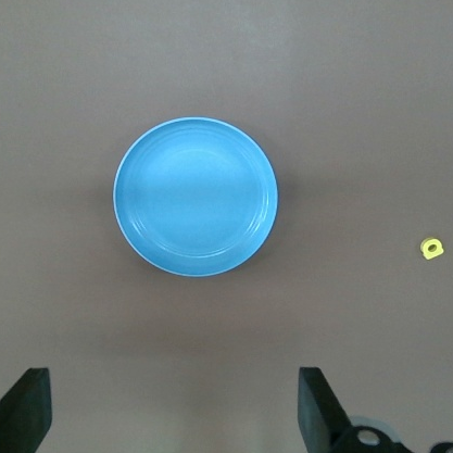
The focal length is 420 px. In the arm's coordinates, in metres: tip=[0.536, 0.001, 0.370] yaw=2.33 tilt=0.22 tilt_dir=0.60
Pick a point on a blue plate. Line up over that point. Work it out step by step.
Blue plate: pixel (194, 183)
Going straight down, the gripper lands at: (203, 178)
Error right in the picture ≈ -0.010 m
Error up in the picture ≈ -0.007 m
Picture right, in the arm's axes = (cos(yaw), sin(yaw)) = (cos(2.33), sin(2.33)) = (-0.688, 0.725)
Picture up, in the arm's axes = (-sin(yaw), cos(yaw)) = (-0.725, -0.688)
Move = error right * picture right + error up * picture up = -0.010 * (-0.688, 0.725) + (-0.007) * (-0.725, -0.688) = (0.012, -0.002) m
New position = tip + move = (0.536, 0.001) + (0.012, -0.002) = (0.548, -0.001) m
Distance to move = sqrt(0.012^2 + (-0.002)^2) = 0.012 m
Lined up to begin with (within 0.02 m)? 0.012 < 0.02, so yes
